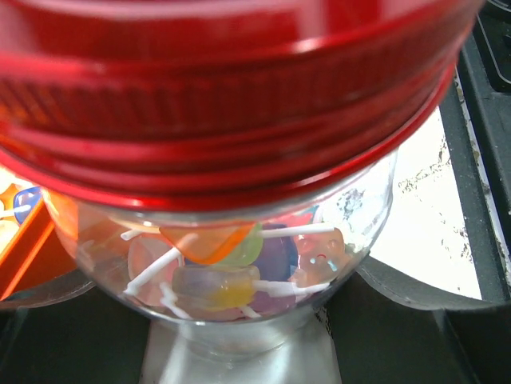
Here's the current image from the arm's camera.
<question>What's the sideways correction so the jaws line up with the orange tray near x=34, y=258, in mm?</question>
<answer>62 to the left</answer>
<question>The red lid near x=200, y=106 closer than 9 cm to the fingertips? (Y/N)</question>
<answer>N</answer>
